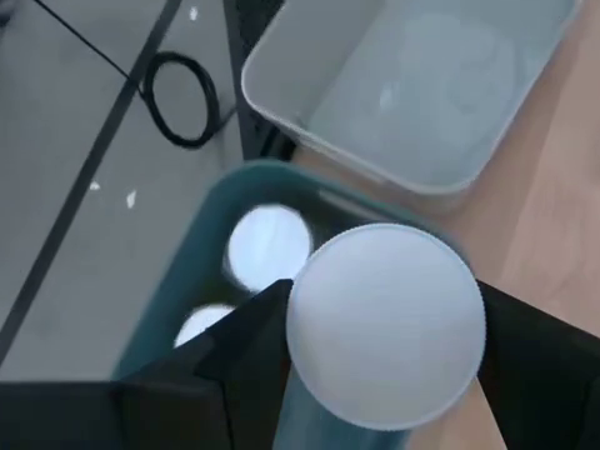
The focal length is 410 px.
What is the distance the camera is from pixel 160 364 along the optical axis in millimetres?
66

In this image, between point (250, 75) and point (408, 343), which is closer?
point (408, 343)

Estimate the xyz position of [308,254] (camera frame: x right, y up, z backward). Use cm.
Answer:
(0.5, -1.5, -20.1)

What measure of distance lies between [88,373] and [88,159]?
28.33 inches

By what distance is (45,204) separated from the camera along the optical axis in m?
1.523

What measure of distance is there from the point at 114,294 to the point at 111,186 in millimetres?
366

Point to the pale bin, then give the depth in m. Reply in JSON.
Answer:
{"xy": [426, 101], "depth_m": 0.267}

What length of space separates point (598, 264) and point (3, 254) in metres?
1.798

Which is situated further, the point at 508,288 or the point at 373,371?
the point at 508,288

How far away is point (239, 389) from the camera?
0.067 m

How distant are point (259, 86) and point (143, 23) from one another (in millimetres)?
1608

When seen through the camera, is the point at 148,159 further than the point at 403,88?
Yes

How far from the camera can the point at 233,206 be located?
21.9 centimetres

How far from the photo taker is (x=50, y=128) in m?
1.602

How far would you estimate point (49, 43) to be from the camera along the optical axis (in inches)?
67.69

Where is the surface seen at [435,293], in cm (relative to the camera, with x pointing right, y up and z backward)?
(3.1, -1.5, -8.9)

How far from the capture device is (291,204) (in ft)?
0.739

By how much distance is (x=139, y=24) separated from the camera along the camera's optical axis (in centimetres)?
157.8
